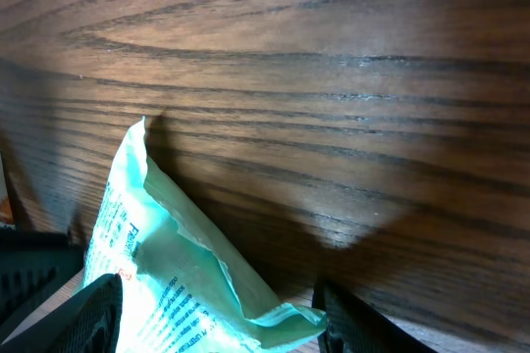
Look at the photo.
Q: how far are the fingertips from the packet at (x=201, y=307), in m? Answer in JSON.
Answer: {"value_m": 0.007}
